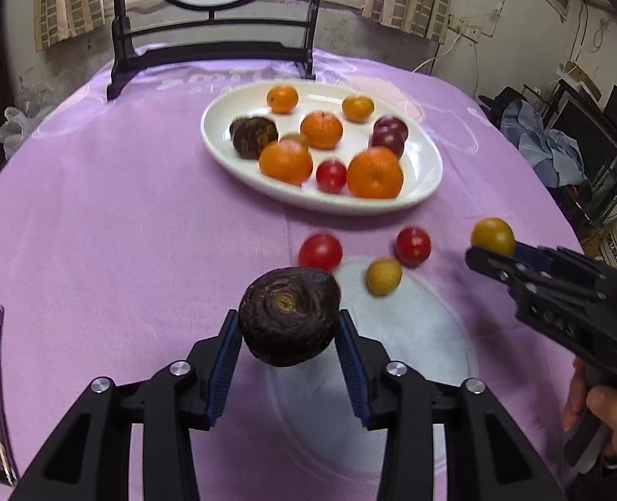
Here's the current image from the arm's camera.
What's the depth of point <161, 399> in this frame? A rough figure will do. Don't use digits. -> Two inches
Depth of point <504, 257> from the viewer? A rough figure will do. Don't use digits. -> Six inches
Please tell me the depth of point <109, 302> as seen from the camera. A rough figure will do. Don't use digits. -> Six inches
From the camera's point of view, is point <265, 51> or point <341, 421> farther away? -> Point <265, 51>
